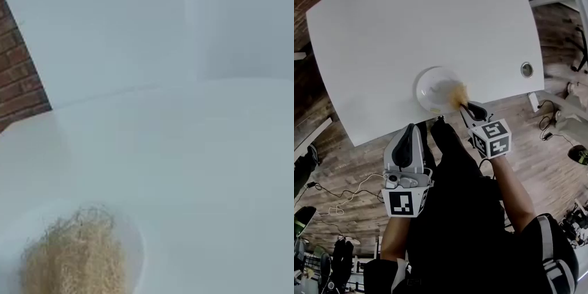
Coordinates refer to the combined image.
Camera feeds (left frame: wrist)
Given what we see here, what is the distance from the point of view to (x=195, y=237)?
171 millimetres

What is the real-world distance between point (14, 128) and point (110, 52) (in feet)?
1.074

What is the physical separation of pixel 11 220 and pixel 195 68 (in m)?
0.523

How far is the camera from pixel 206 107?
40.9 cm

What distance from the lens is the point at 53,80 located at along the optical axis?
559 mm

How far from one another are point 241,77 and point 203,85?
0.114 m

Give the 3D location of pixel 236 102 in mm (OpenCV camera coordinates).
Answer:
(165, -86, 420)

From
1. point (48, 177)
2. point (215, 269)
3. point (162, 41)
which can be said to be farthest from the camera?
point (162, 41)

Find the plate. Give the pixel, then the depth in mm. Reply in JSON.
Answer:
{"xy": [7, 256], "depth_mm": 153}

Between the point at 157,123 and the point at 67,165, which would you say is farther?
the point at 157,123

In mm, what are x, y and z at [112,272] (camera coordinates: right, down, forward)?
(-16, 69, 102)

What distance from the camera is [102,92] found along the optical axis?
1.907 ft

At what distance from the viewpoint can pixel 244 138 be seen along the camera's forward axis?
1.000 ft

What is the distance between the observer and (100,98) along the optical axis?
58.1 cm

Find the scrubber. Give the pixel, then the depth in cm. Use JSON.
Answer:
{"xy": [75, 272], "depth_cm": 9.3}

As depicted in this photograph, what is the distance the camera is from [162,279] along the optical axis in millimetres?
138

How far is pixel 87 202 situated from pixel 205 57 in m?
0.471

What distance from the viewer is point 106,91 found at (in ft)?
1.897

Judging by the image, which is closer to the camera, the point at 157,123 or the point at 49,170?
the point at 49,170
